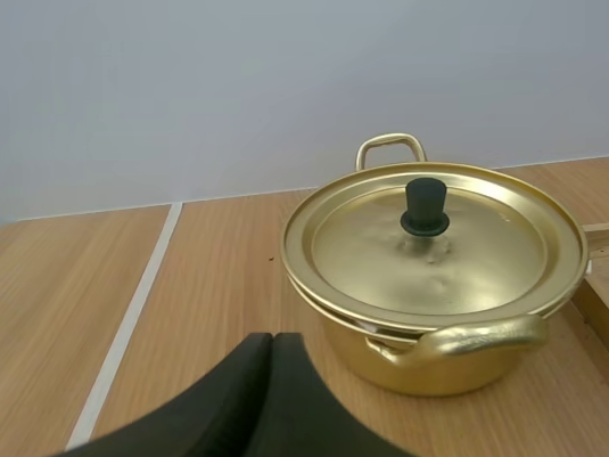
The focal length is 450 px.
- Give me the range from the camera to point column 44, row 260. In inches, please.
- Around 16.5 in.
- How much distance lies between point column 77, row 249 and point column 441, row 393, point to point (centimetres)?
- That's roughly 35.5 cm.
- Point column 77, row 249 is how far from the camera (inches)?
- It's 16.9 in away.
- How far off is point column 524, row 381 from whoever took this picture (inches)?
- 9.8 in or so.
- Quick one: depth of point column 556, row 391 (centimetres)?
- The camera is 24.1 cm from point column 556, row 391.
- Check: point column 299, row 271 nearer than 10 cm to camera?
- nope
